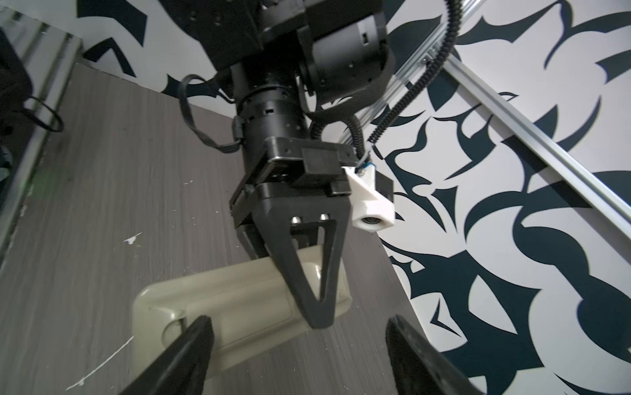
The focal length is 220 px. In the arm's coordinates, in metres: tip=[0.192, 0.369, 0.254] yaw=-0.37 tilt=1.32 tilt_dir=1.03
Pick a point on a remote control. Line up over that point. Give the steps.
Remote control: at (239, 294)
Going straight down, the gripper lands at: (254, 351)
Error right in the image ~ -0.018 m
Error up in the image ~ 0.021 m
Image right, in the arm's axes = (cos(yaw), sin(yaw)) = (cos(-0.37), sin(-0.37)) = (0.932, -0.362)
Image up, in the arm's axes = (-sin(yaw), cos(yaw)) = (0.362, 0.932)
Move = error right * image right + error up * image up = -0.018 * (0.932, -0.362) + 0.021 * (0.362, 0.932) = (-0.009, 0.026) m
New position = tip + move = (0.192, 0.369) + (-0.009, 0.026) = (0.183, 0.395) m
Length of the move = sqrt((-0.009)**2 + 0.026**2) = 0.028 m
Lined up before the move (within 0.02 m)? 0.028 >= 0.02, so no
